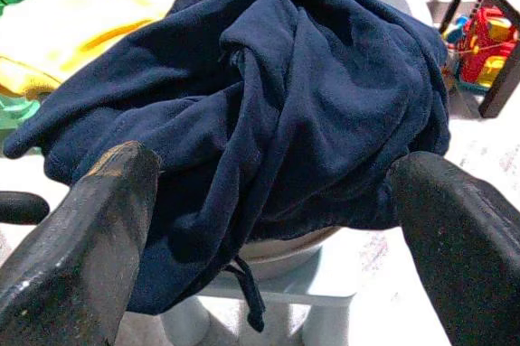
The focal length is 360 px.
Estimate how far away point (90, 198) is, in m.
0.068
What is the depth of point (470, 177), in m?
0.077
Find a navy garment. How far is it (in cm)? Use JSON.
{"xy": [277, 94], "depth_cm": 18.0}
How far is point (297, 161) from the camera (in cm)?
18.6
